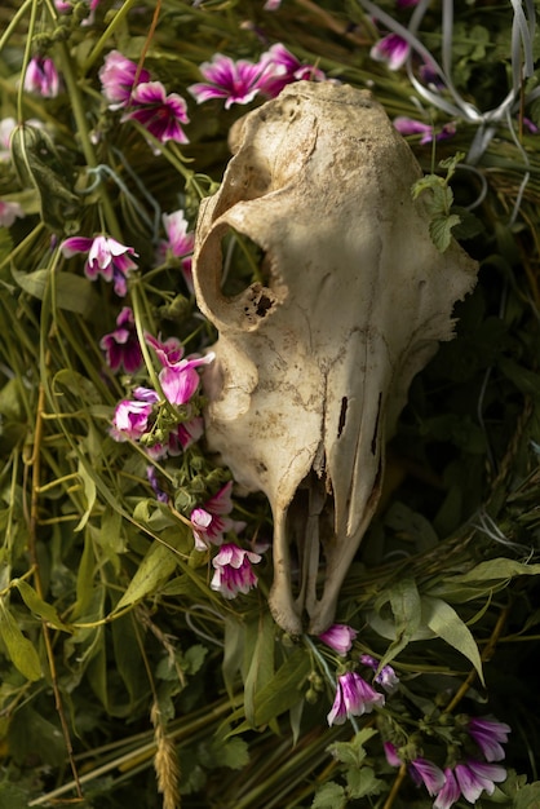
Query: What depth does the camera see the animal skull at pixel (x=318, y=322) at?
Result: around 57.4 centimeters
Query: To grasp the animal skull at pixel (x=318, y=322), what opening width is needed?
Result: around 10.1 centimeters
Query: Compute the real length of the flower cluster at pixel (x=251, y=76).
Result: around 5.8 centimeters
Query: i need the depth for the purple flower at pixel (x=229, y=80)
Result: around 64.5 centimeters
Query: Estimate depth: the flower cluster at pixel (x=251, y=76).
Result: around 64.3 centimeters
